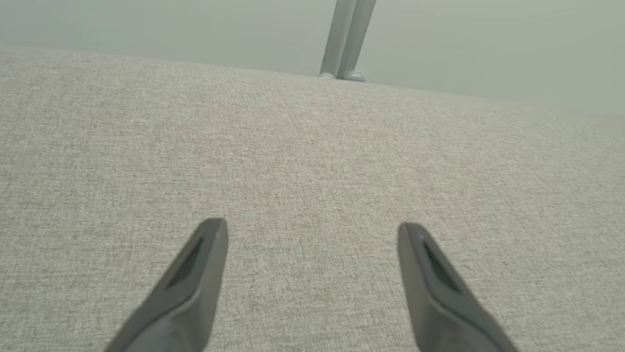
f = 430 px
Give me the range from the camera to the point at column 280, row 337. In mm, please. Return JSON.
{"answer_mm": 157}
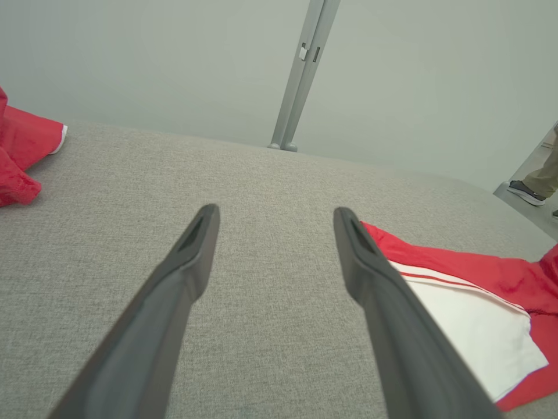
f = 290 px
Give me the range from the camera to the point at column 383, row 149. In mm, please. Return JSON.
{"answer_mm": 894}
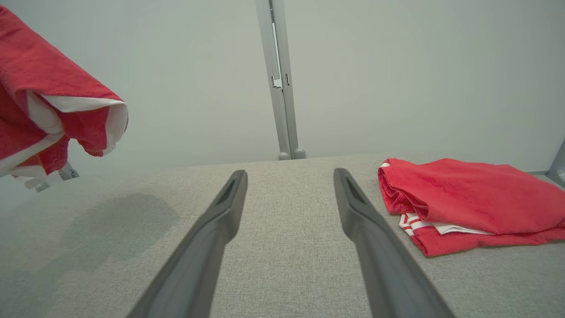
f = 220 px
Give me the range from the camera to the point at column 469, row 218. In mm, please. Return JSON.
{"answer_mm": 234}
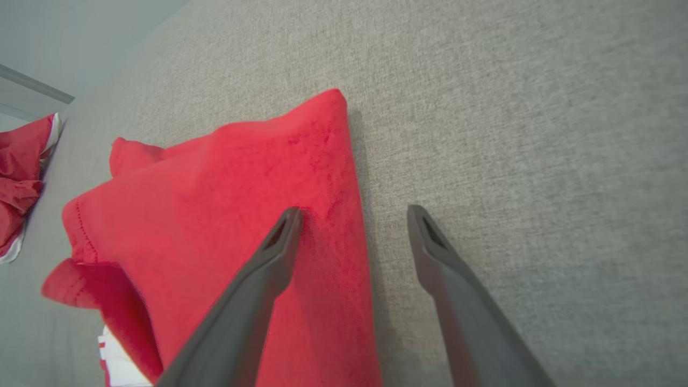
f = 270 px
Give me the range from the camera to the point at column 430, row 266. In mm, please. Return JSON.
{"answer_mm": 79}
